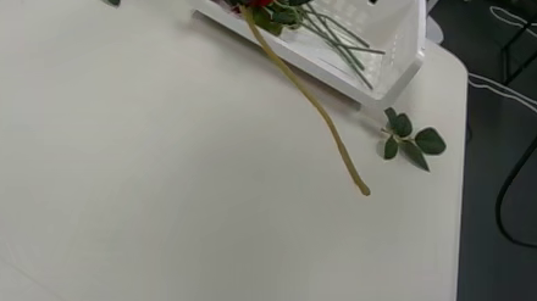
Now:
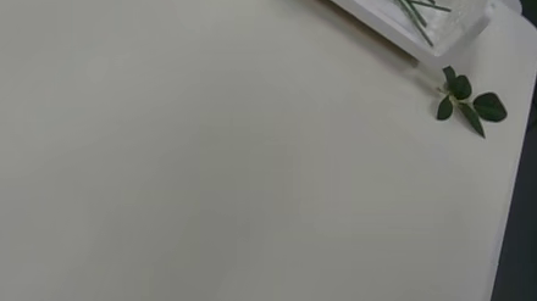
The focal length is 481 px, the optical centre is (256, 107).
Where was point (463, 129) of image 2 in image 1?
[408, 166]
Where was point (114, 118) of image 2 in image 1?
[75, 197]
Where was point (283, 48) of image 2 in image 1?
[234, 105]
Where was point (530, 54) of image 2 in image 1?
[459, 87]
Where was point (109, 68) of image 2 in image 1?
[65, 145]
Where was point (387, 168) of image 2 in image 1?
[345, 213]
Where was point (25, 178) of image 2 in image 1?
out of view
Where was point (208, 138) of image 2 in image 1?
[171, 205]
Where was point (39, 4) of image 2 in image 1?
out of view
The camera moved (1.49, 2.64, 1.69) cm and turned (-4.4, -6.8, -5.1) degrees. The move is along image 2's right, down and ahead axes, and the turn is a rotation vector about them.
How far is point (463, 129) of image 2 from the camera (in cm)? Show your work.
Match in image 1: (408, 166)
Lens distortion: small
With the camera's turn undone = (408, 166) rotated by (4.4, 6.8, 5.1) degrees = (467, 147)
Disparity in y = 147 - 129 = 18 px
Pixels from centre = 147 - 107 = 40 px
Depth = (focal length · move down - pixels from centre · move ahead) / disparity = (481 · 2.64 - 40 · 1.69) / 18 = (1269.84 - 67.6) / 18 = 1202.24 / 18 = 66.8 cm
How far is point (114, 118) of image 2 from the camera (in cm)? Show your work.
Match in image 1: (75, 197)
Lens distortion: small
With the camera's turn undone = (75, 197) rotated by (4.4, 6.8, 5.1) degrees = (134, 144)
Disparity in y = 144 - 118 = 26 px
Pixels from centre = 144 - 107 = 37 px
Depth = (focal length · move down - pixels from centre · move ahead) / disparity = (481 · 2.64 - 37 · 1.69) / 26 = (1269.84 - 62.53) / 26 = 1207.31 / 26 = 46.4 cm
